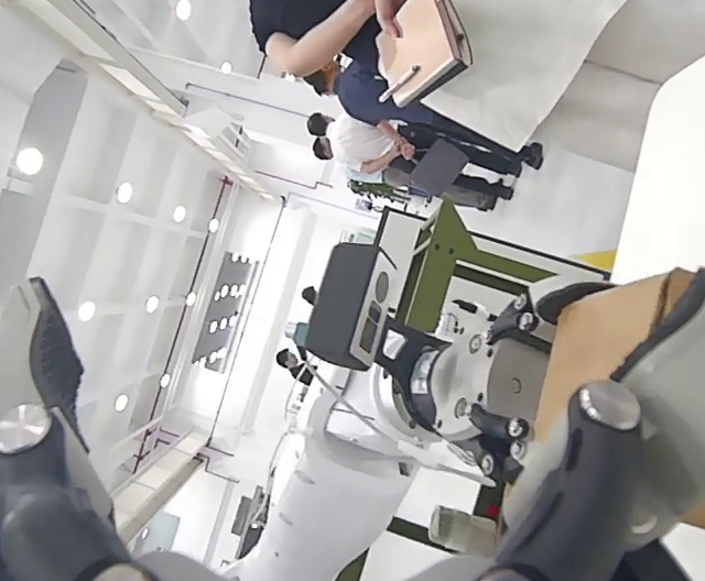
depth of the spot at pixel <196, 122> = 5.26m
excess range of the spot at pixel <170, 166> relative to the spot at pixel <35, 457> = 5.88m
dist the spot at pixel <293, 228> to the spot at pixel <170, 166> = 1.62m
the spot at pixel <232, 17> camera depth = 5.89m
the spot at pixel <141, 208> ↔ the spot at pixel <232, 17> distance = 2.52m
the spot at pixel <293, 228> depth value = 6.46m
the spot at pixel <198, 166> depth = 6.46m
